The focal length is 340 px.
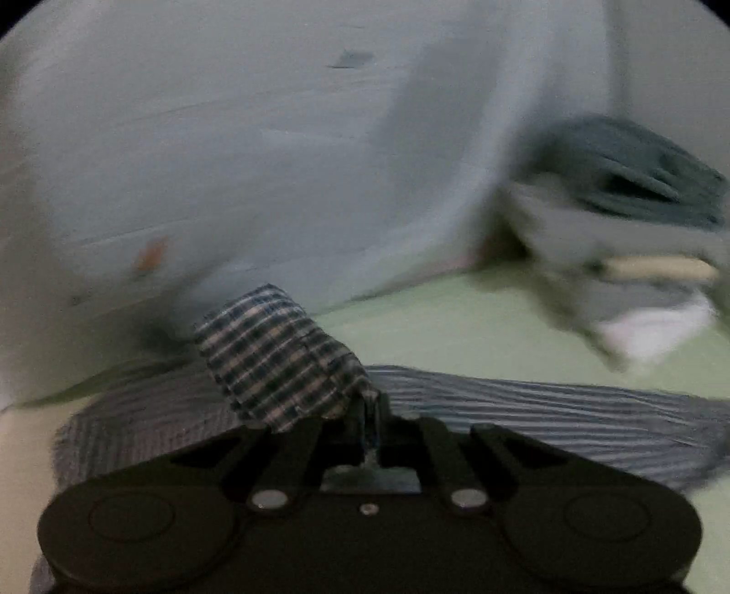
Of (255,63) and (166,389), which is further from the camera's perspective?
(166,389)

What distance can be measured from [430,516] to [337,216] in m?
0.371

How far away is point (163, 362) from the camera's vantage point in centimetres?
36.9

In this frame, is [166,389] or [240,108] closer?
[240,108]

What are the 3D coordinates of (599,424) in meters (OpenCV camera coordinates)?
(0.202, 0.092, 0.243)

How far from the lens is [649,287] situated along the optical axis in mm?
306

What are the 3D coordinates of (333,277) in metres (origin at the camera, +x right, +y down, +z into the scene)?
(-0.050, -0.056, 0.449)

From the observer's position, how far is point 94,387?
40.0cm

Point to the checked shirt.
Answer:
(278, 357)

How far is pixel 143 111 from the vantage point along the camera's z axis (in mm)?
213

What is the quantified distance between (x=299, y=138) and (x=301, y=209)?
0.267ft

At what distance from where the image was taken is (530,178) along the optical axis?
1.375 ft

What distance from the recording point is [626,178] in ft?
0.864

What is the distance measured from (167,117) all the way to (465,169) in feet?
1.217

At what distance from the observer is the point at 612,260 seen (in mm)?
307

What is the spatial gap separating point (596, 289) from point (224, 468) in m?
0.403

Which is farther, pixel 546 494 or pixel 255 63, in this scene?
pixel 255 63

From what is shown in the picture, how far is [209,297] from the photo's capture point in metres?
0.389
